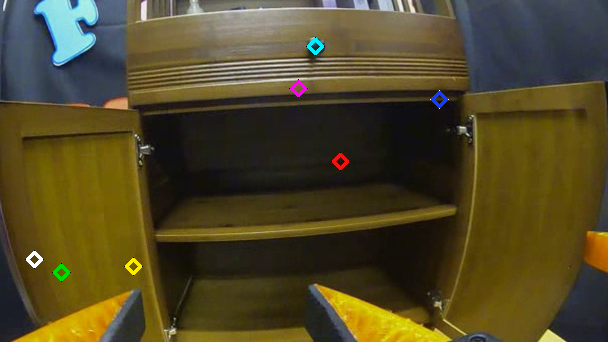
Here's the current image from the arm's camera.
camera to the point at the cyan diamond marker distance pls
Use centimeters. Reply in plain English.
The point at the cyan diamond marker sits 37.5 cm from the camera.
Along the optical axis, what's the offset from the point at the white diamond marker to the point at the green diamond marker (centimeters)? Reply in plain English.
The distance from the camera to the point at the green diamond marker minus the distance to the point at the white diamond marker comes out to 3.6 cm.
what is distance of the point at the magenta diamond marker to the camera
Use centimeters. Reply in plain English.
The point at the magenta diamond marker is at a depth of 38.3 cm.
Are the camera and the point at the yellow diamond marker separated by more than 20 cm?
Yes
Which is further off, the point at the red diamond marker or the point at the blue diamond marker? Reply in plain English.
Looking at the point at the red diamond marker and the point at the blue diamond marker, the one further back is the point at the red diamond marker.
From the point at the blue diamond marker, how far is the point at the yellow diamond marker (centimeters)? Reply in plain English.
The segment joining the point at the blue diamond marker and the point at the yellow diamond marker has a length of 49.6 cm.
